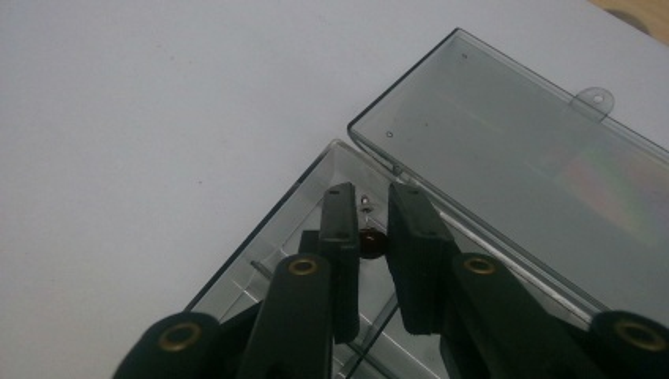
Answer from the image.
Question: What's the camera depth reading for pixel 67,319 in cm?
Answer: 15.8 centimetres.

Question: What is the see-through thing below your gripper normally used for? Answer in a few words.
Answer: Storing and sorting small items

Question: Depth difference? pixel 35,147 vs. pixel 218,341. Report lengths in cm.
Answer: 12.7 centimetres.

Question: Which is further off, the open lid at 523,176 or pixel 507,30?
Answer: Pixel 507,30.

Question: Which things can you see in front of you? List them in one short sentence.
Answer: I can see my dark gripper fingers, a clear plastic box with compartments and a lid, and a small dark red bead-like item on a pale surface.

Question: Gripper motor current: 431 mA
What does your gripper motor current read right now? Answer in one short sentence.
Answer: My gripper motor current reads 431 mA.

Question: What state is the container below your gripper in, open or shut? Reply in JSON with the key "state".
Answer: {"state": "open"}

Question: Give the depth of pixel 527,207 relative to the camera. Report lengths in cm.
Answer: 17.4 centimetres.

